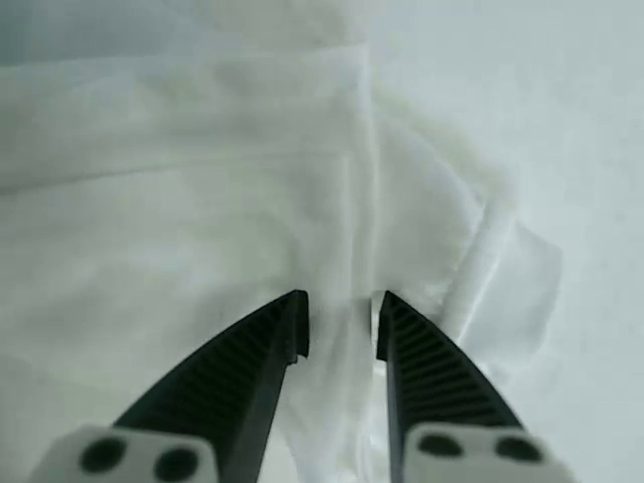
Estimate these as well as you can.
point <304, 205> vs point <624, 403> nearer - Point <304, 205>.
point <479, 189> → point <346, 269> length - 4 cm.
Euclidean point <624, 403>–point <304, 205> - 13 cm.
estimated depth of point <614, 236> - 14 cm.
